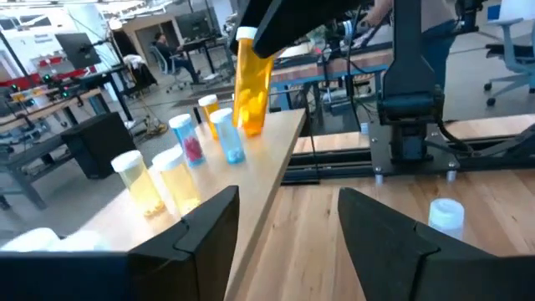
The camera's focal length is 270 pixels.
| measured fingertip distance to the cap @ (129, 159) | 19.5 cm |
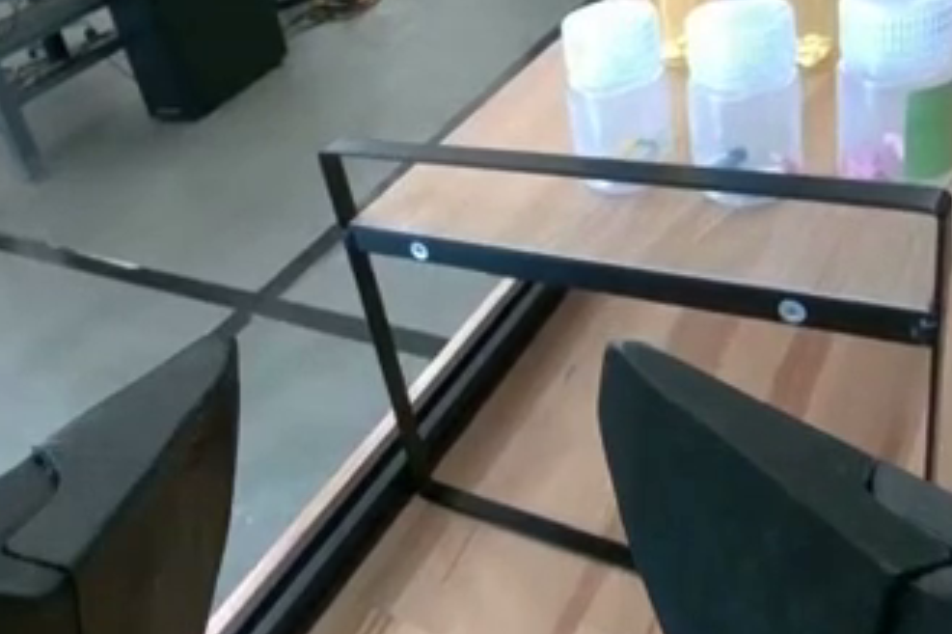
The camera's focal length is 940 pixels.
| measured fingertip distance to the bottle @ (904, 10) | 21.7 cm |
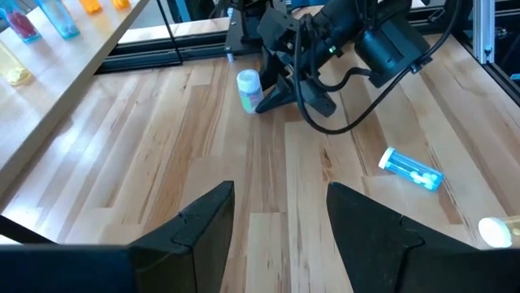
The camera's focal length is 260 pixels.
| measured fingertip distance to the cap @ (248, 77) | 28.3 cm |
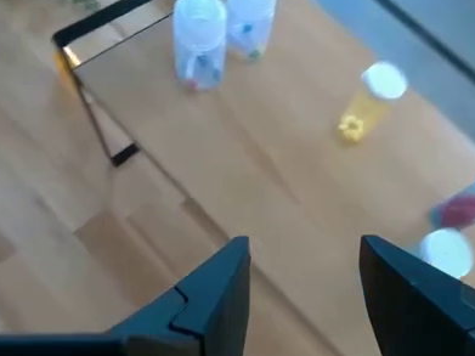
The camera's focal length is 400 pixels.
| measured fingertip distance to the yellow bottle @ (383, 80) | 16.5 cm |
